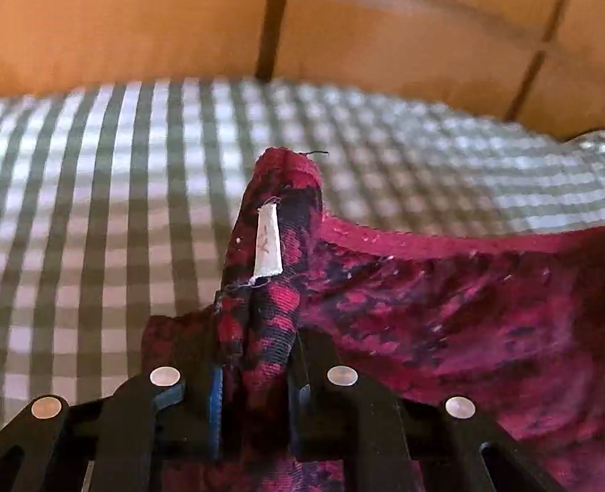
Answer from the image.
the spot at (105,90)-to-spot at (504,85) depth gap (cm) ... 15.7
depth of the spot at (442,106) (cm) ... 43.6
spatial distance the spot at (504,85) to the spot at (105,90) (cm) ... 52.7
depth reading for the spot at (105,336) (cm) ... 18.8
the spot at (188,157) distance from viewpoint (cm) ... 28.3
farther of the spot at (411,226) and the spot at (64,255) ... spot at (411,226)
